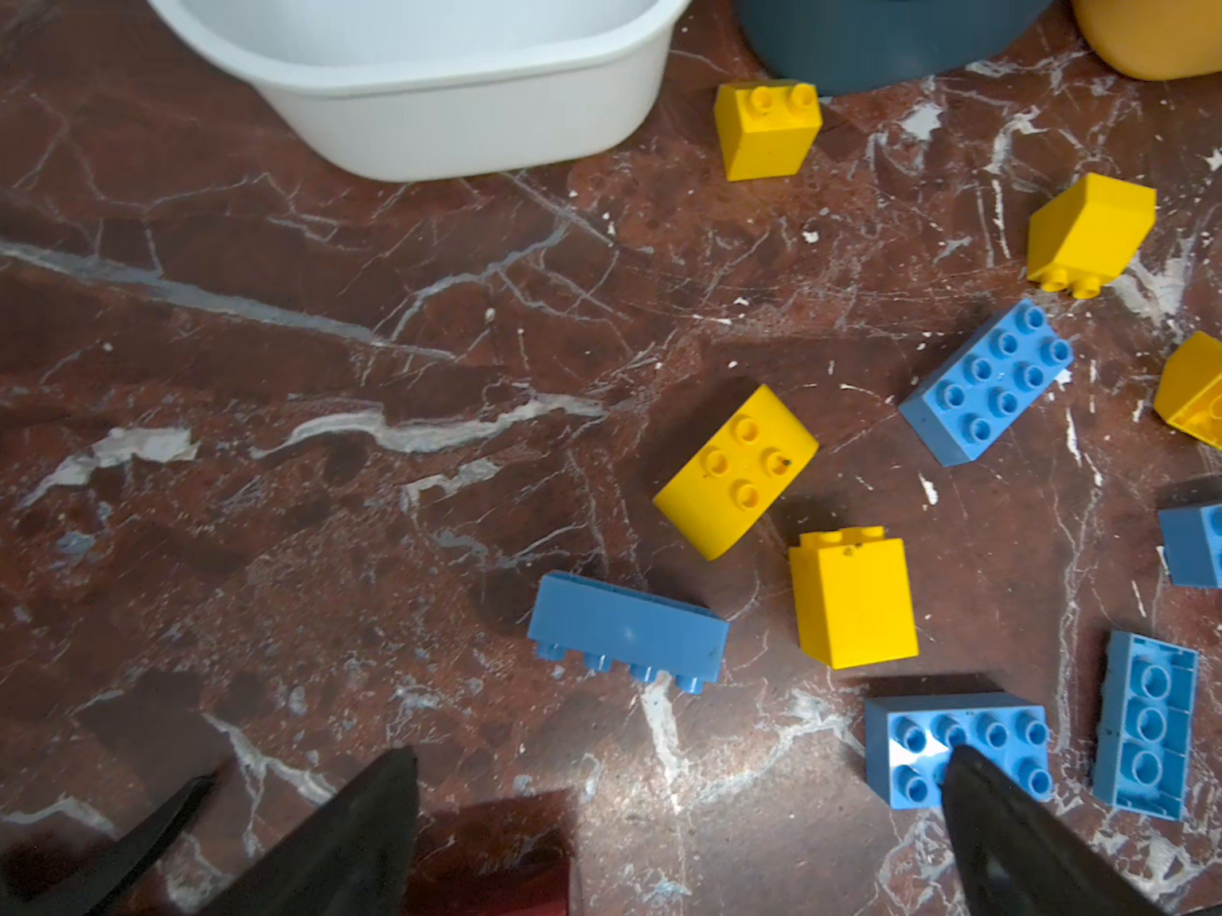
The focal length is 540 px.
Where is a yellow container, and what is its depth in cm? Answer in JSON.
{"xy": [1156, 37], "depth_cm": 23.5}
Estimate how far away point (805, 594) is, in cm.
20.3
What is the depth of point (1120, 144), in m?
0.259
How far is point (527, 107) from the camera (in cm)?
17.5
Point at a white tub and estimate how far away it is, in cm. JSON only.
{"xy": [419, 87], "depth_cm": 15.2}
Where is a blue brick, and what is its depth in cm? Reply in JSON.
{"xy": [1013, 360], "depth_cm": 21.7}
